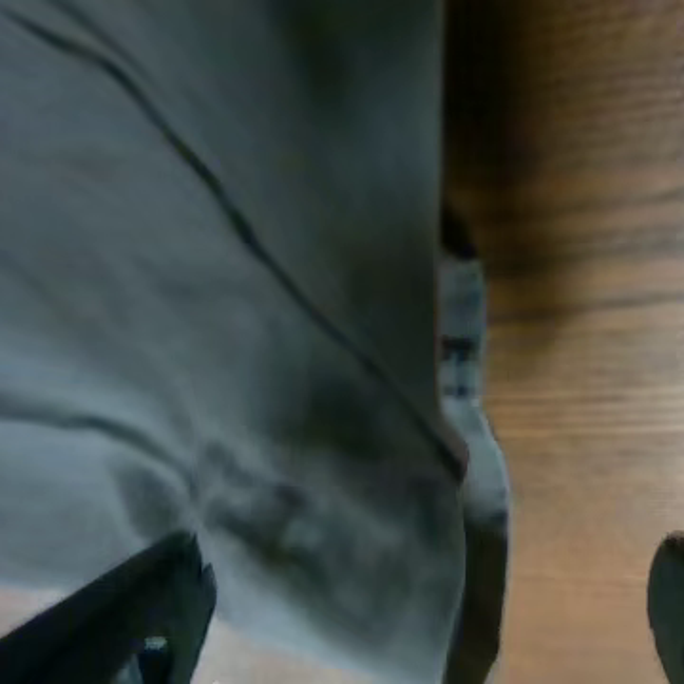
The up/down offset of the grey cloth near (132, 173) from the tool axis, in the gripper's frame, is 5.1 cm up.
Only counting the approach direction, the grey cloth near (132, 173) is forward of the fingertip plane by 5.2 cm.
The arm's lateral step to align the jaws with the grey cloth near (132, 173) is 5.9 cm to the left.
